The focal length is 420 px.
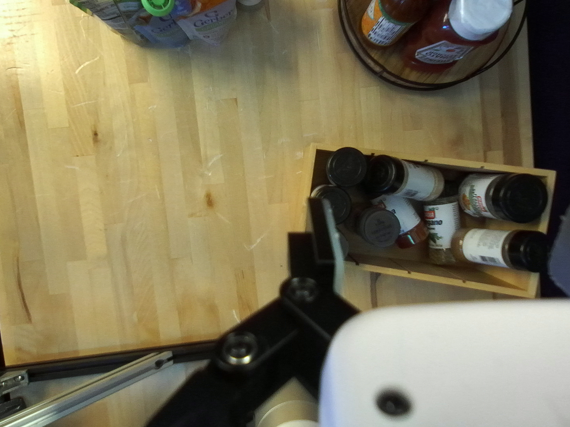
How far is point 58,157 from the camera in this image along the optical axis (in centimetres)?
55.1

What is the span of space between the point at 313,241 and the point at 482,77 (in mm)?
559

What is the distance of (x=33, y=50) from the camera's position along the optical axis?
21.13 inches

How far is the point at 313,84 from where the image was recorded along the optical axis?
0.567 meters

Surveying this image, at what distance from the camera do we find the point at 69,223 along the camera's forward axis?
1.838 ft

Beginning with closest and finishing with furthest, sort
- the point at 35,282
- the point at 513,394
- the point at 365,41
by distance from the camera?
the point at 513,394 → the point at 365,41 → the point at 35,282

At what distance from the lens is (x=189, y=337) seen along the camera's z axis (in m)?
0.587

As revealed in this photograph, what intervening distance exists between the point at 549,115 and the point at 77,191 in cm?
80.8

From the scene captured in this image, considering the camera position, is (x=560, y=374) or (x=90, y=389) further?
(x=90, y=389)

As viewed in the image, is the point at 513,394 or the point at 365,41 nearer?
the point at 513,394

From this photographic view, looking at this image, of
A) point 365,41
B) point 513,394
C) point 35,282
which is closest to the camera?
point 513,394

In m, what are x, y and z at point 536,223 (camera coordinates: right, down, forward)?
(0.282, 0.011, 0.471)

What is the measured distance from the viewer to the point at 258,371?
10.3 centimetres

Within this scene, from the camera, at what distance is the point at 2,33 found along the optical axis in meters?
0.532

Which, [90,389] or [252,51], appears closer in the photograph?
[90,389]

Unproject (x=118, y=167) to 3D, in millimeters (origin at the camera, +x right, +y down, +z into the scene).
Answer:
(-225, -62, 558)

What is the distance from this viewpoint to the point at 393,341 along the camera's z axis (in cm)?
8.5

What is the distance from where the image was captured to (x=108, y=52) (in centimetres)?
54.4

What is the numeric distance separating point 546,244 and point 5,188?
2.174 feet

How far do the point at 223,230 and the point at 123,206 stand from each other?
14.1cm

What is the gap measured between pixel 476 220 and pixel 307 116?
0.865 ft

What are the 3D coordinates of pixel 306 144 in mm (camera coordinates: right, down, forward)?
(30, -96, 573)

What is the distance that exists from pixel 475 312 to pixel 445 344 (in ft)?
0.046
